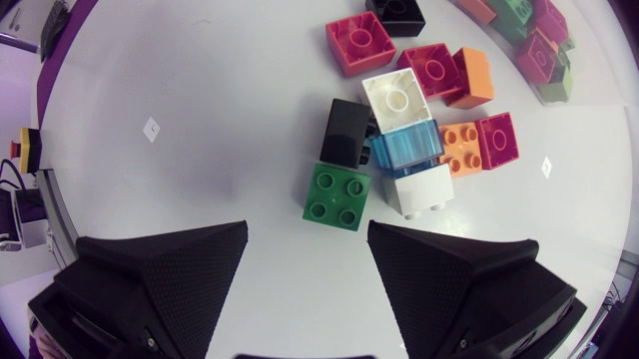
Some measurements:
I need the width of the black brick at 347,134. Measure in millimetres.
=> 19 millimetres
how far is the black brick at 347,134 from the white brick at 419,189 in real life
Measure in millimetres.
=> 46 millimetres
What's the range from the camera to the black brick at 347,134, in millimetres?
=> 107 millimetres
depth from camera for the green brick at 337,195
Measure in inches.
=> 5 inches
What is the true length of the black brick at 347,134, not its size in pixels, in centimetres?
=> 3 centimetres
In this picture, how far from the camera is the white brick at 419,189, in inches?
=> 4 inches
